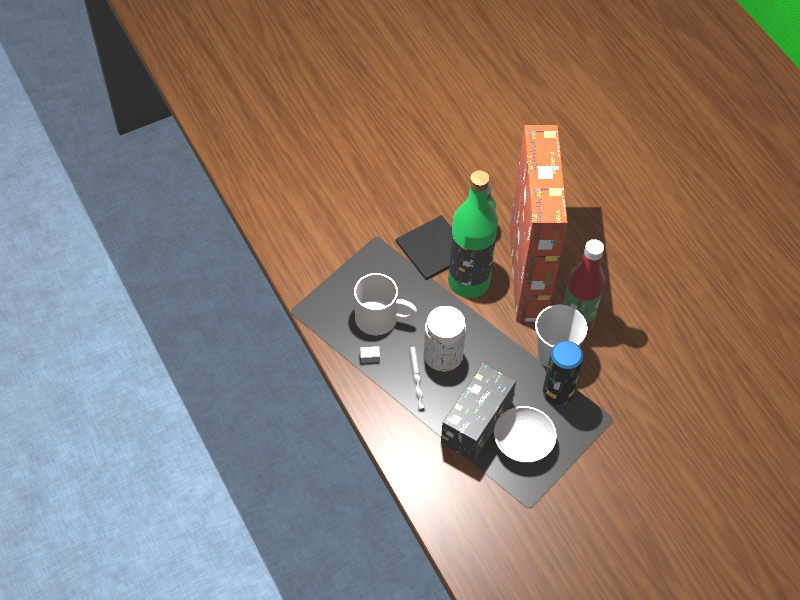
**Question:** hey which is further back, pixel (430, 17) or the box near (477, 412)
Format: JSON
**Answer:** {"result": "pixel (430, 17)"}

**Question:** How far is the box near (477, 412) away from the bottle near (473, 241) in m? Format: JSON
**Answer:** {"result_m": 0.29}

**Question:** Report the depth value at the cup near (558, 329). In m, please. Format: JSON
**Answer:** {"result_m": 2.32}

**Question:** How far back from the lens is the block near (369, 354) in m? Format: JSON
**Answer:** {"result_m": 2.30}

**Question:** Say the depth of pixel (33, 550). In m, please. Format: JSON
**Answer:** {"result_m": 2.80}

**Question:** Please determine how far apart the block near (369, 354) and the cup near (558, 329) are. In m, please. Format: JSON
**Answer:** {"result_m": 0.33}

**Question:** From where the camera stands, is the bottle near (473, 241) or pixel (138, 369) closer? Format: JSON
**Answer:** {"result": "bottle near (473, 241)"}

